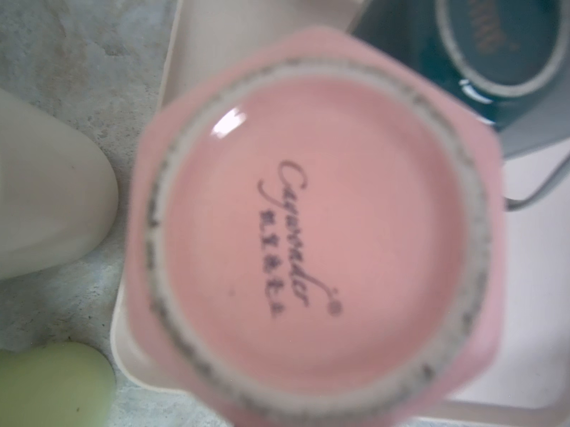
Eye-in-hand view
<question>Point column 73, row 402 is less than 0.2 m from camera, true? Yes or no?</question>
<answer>yes</answer>
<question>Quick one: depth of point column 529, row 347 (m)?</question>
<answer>0.199 m</answer>
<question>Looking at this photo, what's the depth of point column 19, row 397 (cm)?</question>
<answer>10.1 cm</answer>
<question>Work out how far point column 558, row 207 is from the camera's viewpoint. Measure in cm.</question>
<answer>20.4 cm</answer>
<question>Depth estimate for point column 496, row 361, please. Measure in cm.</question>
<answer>19.4 cm</answer>
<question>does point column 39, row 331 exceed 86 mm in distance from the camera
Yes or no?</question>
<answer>yes</answer>
